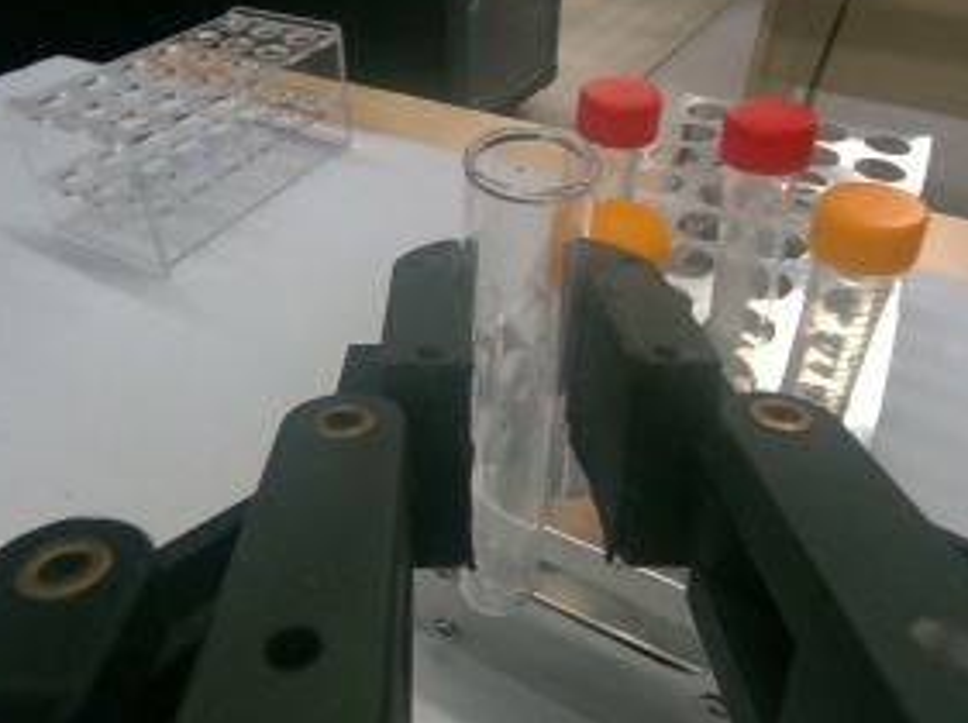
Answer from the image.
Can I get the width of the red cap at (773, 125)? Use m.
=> 0.020 m
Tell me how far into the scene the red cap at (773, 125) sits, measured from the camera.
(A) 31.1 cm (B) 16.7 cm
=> B
